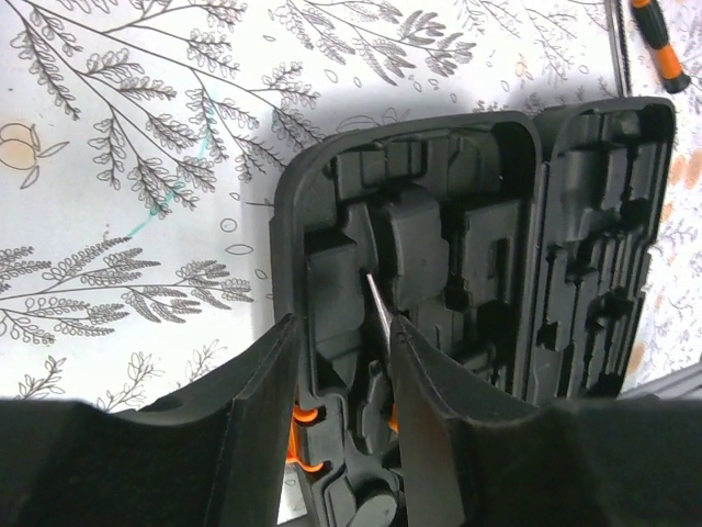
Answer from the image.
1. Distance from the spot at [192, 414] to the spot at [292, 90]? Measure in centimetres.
13.9 centimetres
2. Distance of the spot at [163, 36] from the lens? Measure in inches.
5.5 inches
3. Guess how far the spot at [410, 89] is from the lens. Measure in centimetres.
19.9 centimetres
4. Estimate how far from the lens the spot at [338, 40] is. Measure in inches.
6.8 inches
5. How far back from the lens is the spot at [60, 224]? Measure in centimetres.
13.8 centimetres
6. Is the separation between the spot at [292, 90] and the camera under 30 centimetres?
Yes
